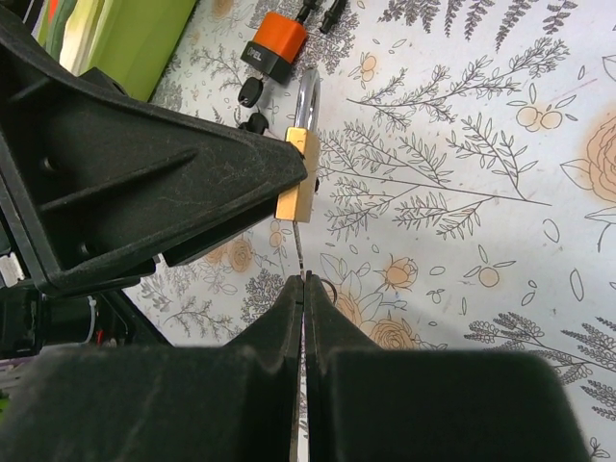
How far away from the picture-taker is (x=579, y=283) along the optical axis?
0.15m

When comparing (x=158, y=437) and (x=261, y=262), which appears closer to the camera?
(x=158, y=437)

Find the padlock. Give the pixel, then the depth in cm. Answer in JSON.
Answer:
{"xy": [298, 188], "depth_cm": 12.5}

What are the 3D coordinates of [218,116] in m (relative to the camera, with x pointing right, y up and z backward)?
(-0.083, 0.110, -0.349)

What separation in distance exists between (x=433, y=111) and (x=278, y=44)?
0.13m

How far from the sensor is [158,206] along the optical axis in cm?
12.3

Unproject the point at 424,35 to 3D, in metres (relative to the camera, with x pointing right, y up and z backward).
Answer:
(0.067, 0.114, -0.214)

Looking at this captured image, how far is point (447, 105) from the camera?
0.20m

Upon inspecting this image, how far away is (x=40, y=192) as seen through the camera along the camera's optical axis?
0.11 metres

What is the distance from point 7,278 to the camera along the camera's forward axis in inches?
4.30

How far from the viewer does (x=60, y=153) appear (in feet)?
0.40

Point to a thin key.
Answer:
(299,252)

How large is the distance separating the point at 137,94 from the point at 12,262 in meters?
0.38

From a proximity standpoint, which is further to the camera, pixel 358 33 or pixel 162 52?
pixel 162 52

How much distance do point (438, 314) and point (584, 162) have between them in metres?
0.09

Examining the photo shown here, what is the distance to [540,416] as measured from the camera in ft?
0.10

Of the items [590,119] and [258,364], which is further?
[590,119]

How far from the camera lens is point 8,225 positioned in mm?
111

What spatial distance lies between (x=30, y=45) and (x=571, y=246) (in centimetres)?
21.3
